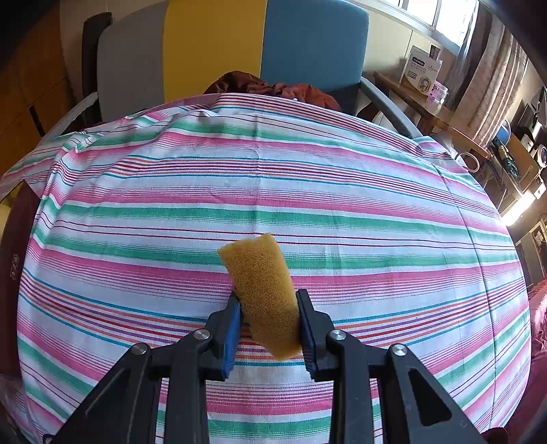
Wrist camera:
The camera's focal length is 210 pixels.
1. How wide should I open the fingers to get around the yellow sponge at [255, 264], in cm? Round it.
About 3 centimetres.
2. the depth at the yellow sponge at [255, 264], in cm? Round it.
About 11 centimetres.
